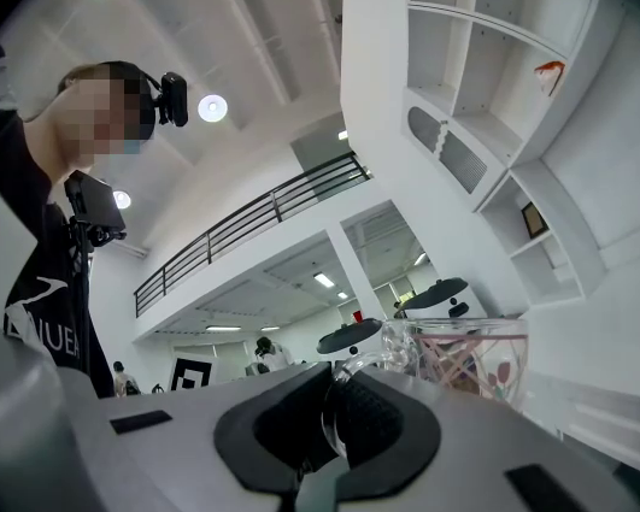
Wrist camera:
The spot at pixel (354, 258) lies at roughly 2.21 m from the camera.
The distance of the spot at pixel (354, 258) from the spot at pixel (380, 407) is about 2.18 m.
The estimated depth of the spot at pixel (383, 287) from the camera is 6.48 m.
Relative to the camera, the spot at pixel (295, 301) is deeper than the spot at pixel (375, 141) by 3.44 m.
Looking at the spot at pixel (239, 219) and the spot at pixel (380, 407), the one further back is the spot at pixel (239, 219).
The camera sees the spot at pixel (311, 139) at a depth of 3.62 m.
